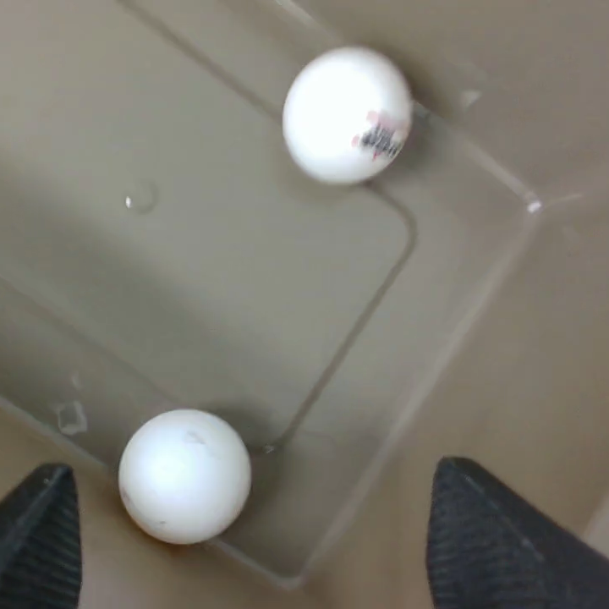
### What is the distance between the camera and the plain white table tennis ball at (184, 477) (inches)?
8.6 inches.

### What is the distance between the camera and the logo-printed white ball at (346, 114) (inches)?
9.1 inches.

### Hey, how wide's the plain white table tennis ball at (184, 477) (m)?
0.040 metres.

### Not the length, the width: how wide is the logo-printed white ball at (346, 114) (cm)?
4.1 centimetres.

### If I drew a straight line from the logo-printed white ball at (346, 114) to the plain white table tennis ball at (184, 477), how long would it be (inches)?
4.6 inches.

